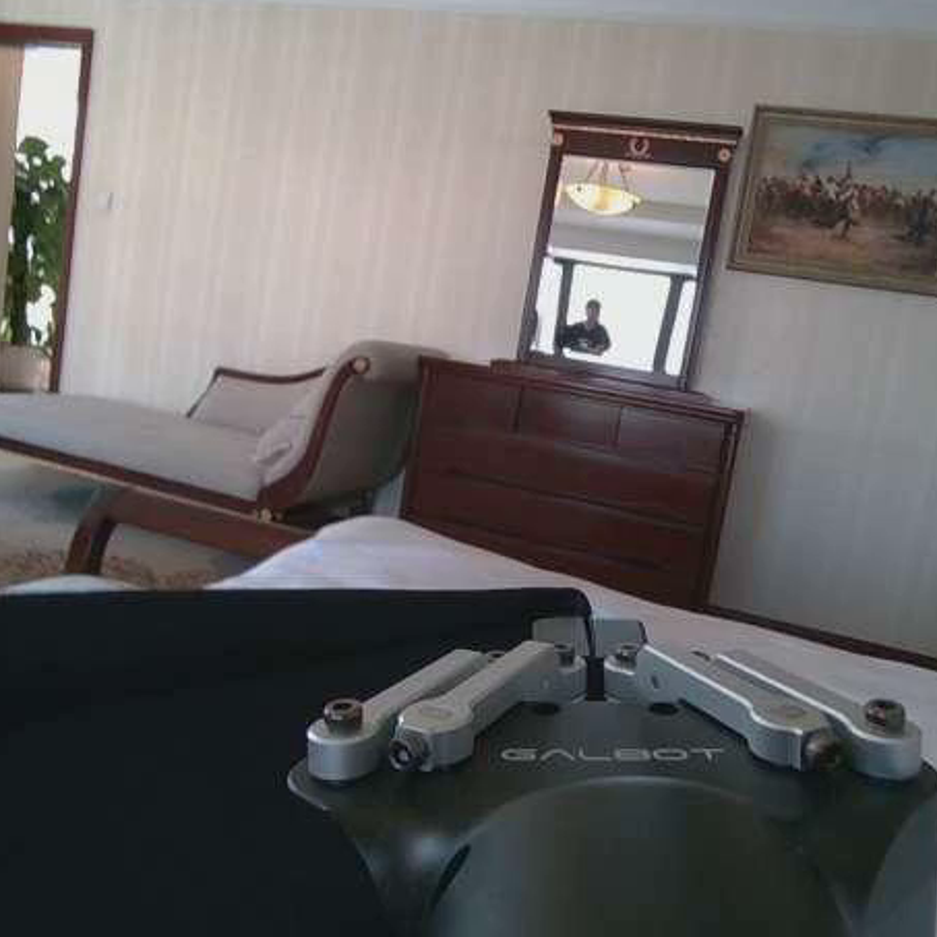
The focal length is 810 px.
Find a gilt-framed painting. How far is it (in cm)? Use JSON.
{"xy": [859, 199], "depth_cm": 296.8}
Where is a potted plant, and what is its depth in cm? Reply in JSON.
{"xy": [36, 255], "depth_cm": 454.6}
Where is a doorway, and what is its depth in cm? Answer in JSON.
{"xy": [19, 216], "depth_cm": 456.7}
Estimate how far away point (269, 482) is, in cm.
287.5
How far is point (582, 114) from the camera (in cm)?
314.2
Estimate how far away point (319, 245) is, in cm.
358.8
